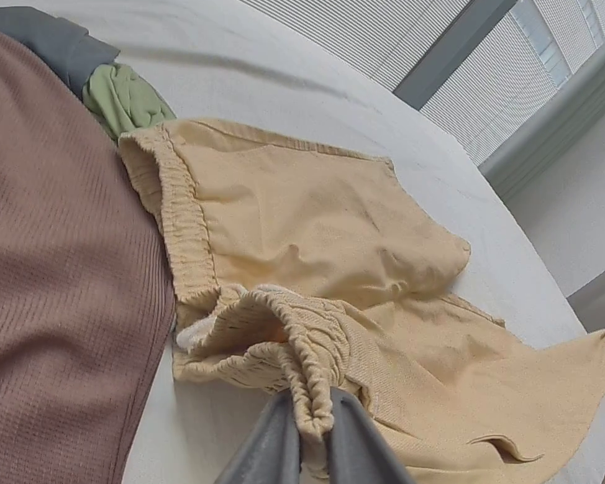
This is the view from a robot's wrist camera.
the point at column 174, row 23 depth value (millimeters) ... 448
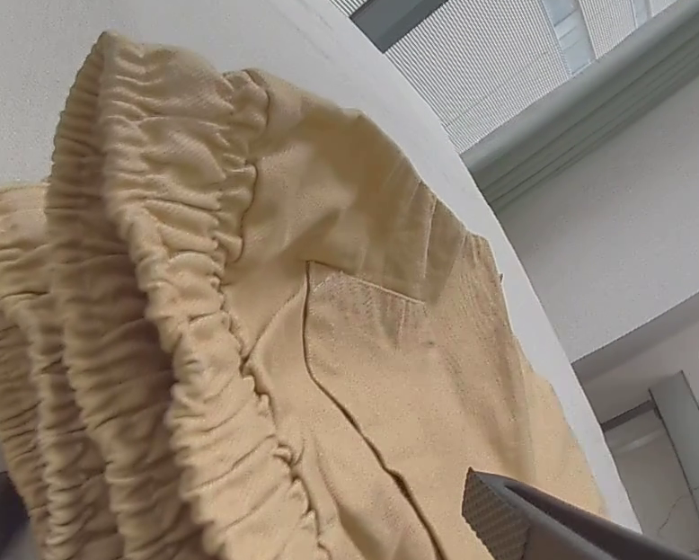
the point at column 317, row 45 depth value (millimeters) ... 502
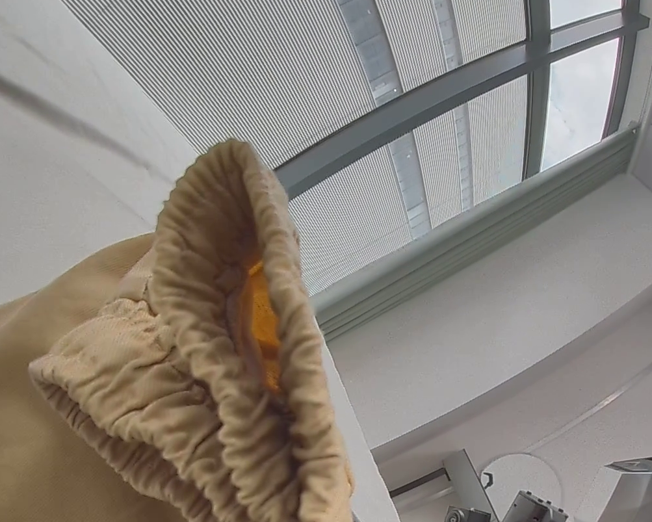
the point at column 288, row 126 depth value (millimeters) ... 1354
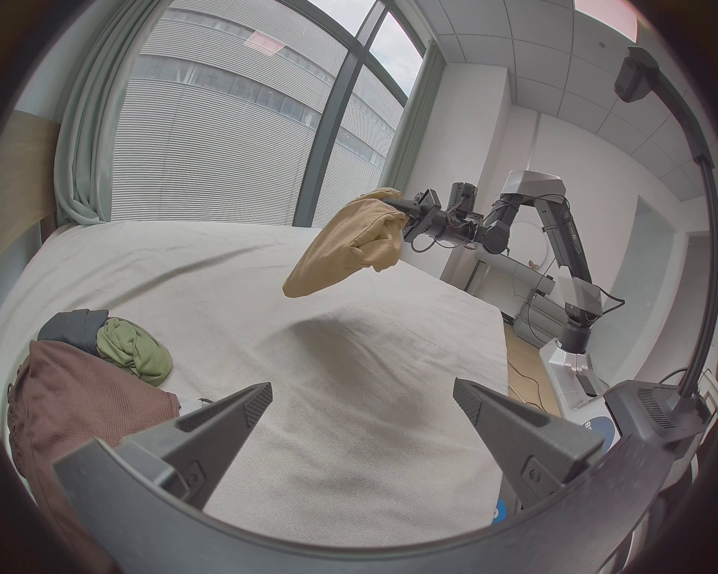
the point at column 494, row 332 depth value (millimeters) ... 701
